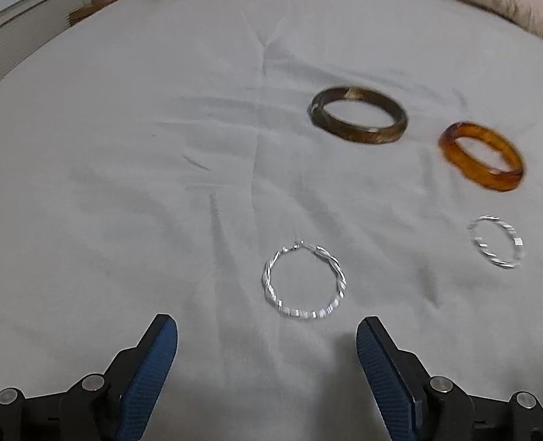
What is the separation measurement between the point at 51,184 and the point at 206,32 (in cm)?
31.3

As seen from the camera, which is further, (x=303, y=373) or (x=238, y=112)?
(x=238, y=112)

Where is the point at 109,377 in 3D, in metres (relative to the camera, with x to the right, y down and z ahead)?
(-0.046, 0.044, 0.073)

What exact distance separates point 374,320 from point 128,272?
0.12 m

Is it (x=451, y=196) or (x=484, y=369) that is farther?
(x=451, y=196)

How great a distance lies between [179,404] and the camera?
10.9 centimetres

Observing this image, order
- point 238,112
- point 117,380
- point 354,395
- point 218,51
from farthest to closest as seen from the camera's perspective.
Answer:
point 218,51
point 238,112
point 354,395
point 117,380

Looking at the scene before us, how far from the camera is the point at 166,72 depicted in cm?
29.4

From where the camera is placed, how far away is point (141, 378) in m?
0.08

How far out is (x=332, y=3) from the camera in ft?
1.69

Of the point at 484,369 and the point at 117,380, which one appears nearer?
the point at 117,380

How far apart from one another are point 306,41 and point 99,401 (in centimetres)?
39.8

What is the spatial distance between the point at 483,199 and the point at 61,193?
29.2 cm

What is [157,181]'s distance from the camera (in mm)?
189

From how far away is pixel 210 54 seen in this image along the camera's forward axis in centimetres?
32.0

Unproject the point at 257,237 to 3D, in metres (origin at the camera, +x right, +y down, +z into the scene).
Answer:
(-0.007, 0.009, 0.161)

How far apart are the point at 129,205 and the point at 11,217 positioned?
0.345ft

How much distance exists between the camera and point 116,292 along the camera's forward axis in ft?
0.46

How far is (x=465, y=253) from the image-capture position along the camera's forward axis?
6.07 inches

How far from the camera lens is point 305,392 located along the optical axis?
113 mm

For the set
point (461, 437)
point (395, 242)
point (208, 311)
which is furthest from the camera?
point (395, 242)

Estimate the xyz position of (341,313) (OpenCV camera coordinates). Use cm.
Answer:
(3.2, 4.1, 13.5)

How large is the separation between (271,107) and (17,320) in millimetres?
231
